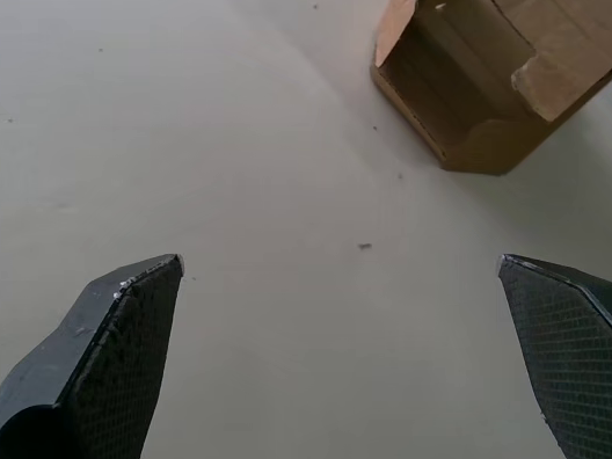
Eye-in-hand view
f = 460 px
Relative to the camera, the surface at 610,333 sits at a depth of 66 mm.
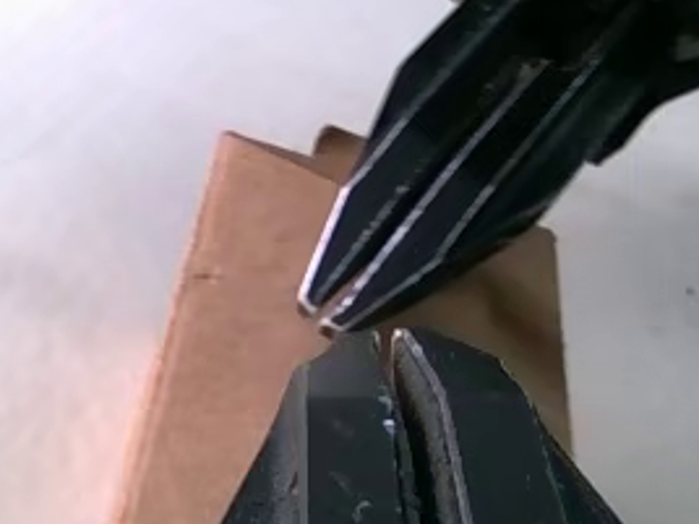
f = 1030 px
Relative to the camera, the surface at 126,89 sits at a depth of 276 mm.
